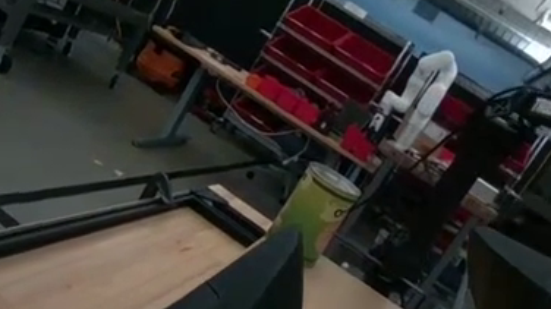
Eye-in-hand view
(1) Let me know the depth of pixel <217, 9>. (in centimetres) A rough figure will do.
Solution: Roughly 428 centimetres.
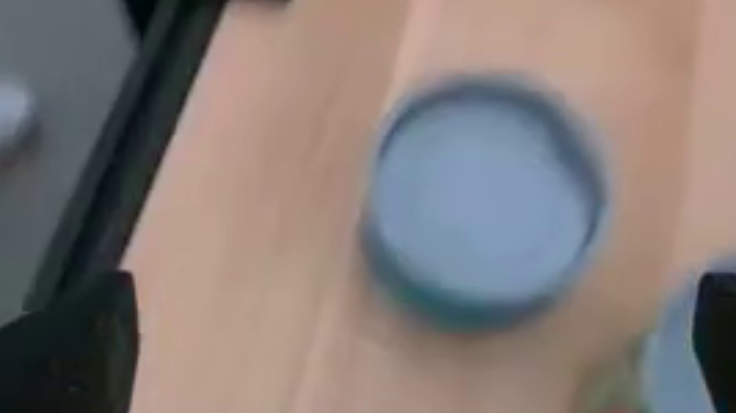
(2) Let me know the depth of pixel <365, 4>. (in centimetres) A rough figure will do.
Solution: Roughly 29 centimetres.
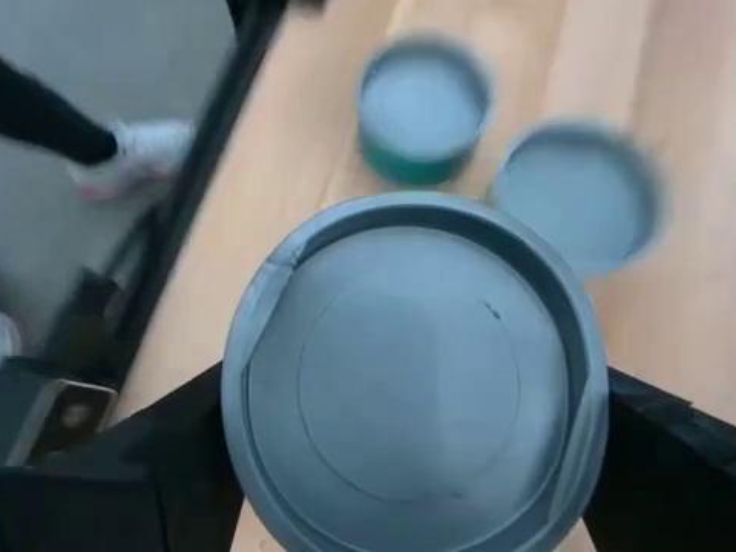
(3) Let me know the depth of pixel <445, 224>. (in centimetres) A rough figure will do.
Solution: Roughly 10 centimetres.
